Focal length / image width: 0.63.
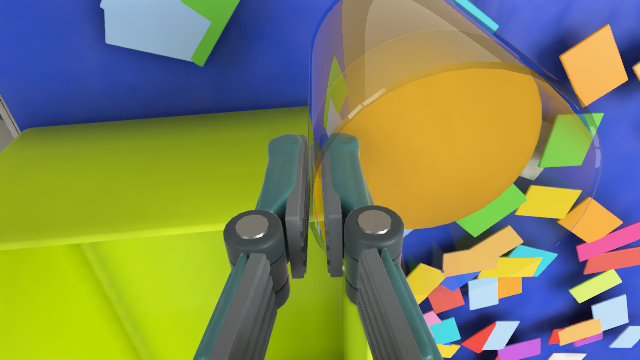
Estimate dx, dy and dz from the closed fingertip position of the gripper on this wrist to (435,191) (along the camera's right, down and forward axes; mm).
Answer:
(50, 3, 35)

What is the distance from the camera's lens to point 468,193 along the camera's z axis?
0.172 m

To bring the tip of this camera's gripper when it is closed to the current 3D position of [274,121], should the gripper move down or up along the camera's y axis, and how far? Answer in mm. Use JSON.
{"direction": "up", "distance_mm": 49}

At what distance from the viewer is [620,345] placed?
0.594 meters

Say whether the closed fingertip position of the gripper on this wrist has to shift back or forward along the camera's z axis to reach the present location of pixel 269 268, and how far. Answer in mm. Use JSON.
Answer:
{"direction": "back", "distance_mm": 39}

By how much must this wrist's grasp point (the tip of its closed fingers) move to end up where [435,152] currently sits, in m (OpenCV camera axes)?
(0.047, -0.013, 0.023)

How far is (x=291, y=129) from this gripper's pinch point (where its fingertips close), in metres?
0.187

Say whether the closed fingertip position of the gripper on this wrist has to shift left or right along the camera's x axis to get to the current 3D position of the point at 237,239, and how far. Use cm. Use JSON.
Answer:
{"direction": "left", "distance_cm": 1.8}

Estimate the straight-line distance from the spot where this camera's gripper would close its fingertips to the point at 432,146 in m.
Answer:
0.052

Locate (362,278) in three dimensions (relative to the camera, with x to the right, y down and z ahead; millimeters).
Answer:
(10, 24, 98)

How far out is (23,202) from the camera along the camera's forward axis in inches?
10.07

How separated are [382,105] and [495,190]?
0.211 ft

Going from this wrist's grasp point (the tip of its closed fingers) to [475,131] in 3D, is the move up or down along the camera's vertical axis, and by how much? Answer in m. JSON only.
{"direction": "up", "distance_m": 0.020}

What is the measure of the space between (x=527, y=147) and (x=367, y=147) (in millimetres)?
62

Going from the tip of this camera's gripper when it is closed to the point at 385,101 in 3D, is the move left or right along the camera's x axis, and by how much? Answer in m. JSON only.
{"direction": "right", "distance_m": 0.025}

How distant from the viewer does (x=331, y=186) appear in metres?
0.116

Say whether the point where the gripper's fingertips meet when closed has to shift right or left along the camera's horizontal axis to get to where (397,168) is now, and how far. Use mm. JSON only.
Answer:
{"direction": "right", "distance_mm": 33}

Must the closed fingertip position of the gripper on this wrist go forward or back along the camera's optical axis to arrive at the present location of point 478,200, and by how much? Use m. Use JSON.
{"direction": "forward", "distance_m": 0.038}

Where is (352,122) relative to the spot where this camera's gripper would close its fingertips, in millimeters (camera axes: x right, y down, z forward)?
(14, -23, 15)

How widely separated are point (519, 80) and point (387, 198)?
66 millimetres
